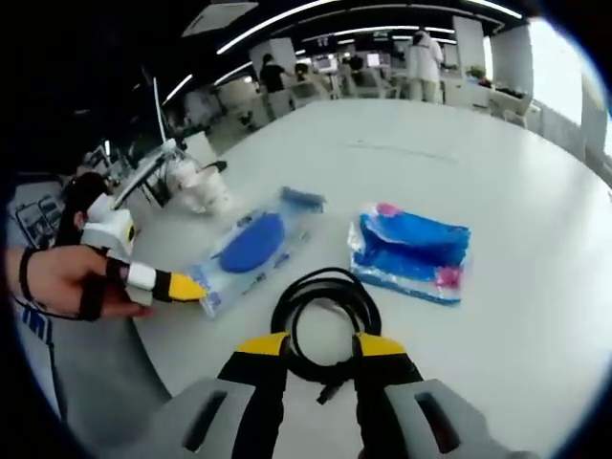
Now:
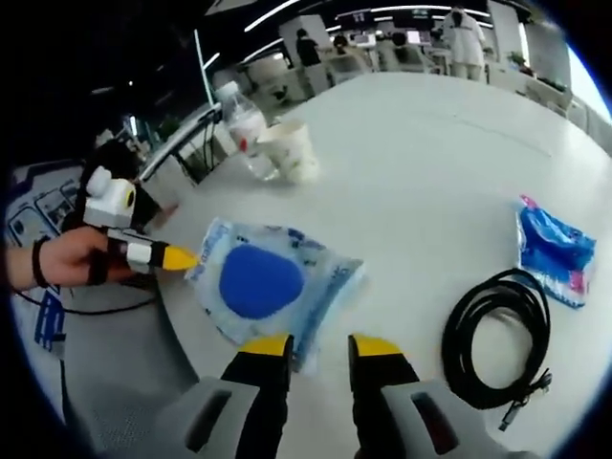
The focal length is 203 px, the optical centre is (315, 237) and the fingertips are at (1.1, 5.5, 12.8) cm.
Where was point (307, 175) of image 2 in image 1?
[222, 208]
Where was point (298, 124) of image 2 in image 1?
[213, 171]
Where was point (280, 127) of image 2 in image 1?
[204, 173]
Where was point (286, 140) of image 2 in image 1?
[203, 184]
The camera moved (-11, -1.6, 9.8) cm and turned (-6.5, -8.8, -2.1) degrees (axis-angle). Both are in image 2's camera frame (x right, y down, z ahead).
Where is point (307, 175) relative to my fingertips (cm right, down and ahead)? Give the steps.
In image 1: (222, 208)
Lens distortion: too large to triangulate
Estimated depth: about 27.8 cm
Right of the camera: about -1.1 cm
Down from the camera: about -8.8 cm
From the fingertips = (right, down, depth) - fingertips = (-1.1, -8.8, 27.8) - (1.1, 5.5, 12.8) = (-2.2, -14.3, 15.0) cm
Would closing now pinch that exact spot? no
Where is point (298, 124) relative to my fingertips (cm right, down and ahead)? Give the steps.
In image 1: (213, 171)
Lens distortion: too large to triangulate
Estimated depth: about 24.4 cm
Right of the camera: about -2.2 cm
Down from the camera: about -15.3 cm
From the fingertips = (right, down, depth) - fingertips = (-2.2, -15.3, 24.4) - (1.1, 5.5, 12.8) = (-3.3, -20.8, 11.6) cm
Would closing now pinch that exact spot? no
